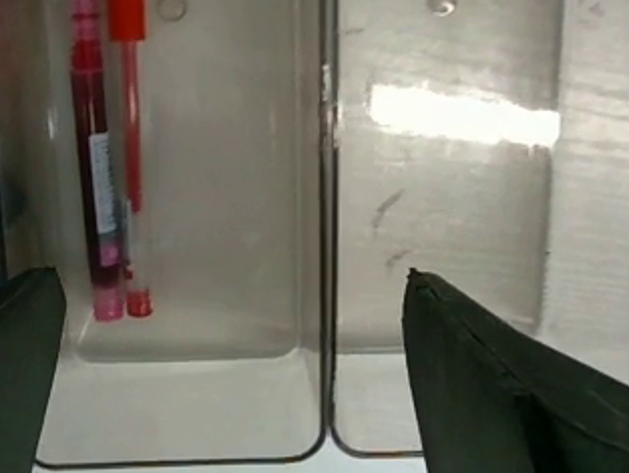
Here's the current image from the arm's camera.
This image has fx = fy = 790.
pixel (439, 427) or pixel (280, 274) farther away: pixel (280, 274)
pixel (234, 417) depth value: 0.264 meters
straight-line distance pixel (467, 190) to pixel (240, 373): 0.094 meters
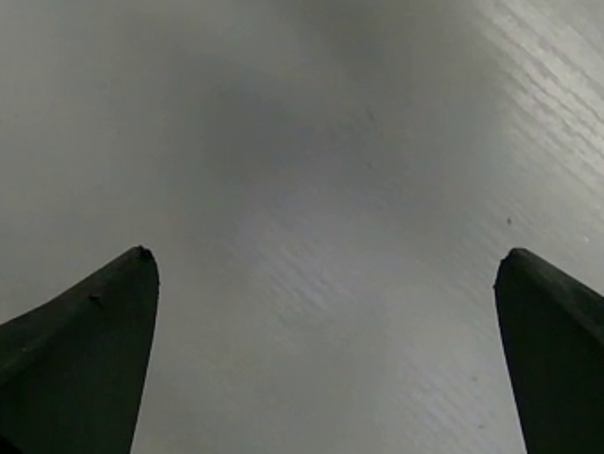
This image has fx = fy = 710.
pixel (599, 258) depth value: 0.257 meters
straight-line distance pixel (108, 306) to pixel (565, 243): 0.190 meters
